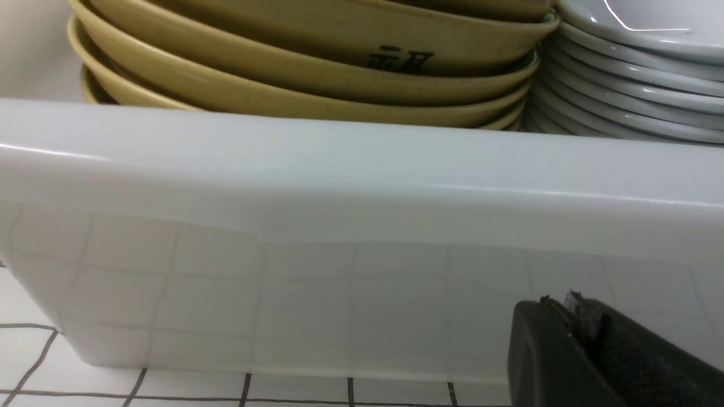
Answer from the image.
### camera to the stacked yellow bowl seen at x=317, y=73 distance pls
16.1 centimeters

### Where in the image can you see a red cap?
red cap not found

